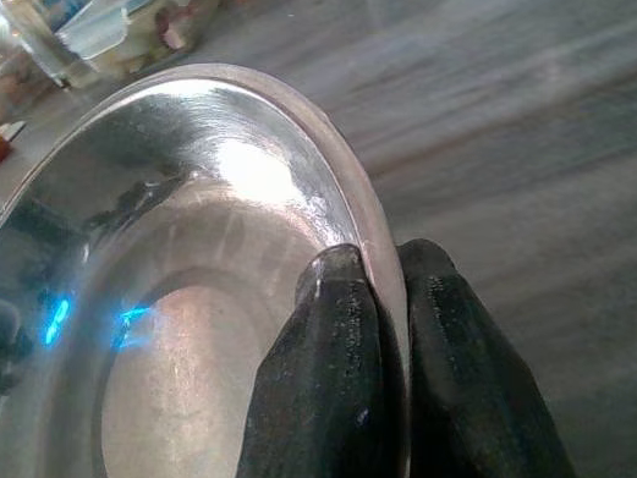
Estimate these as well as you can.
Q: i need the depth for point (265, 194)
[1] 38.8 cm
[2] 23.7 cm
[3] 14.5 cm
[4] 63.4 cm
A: [3] 14.5 cm
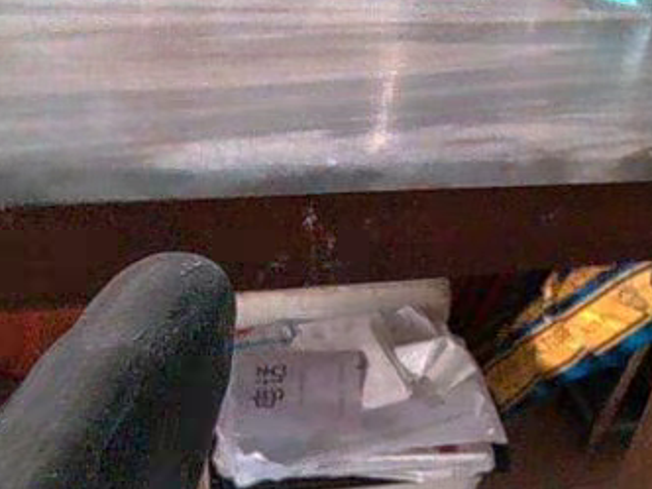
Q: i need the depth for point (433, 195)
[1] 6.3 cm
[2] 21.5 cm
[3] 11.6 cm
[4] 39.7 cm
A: [4] 39.7 cm
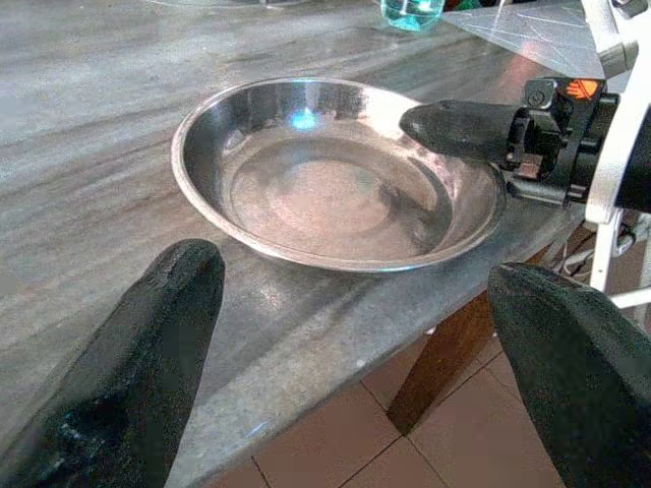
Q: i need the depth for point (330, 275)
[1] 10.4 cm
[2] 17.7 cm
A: [2] 17.7 cm
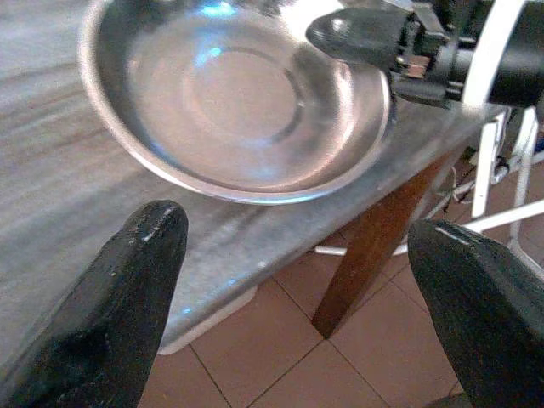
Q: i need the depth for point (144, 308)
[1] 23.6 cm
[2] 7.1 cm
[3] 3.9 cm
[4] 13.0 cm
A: [2] 7.1 cm
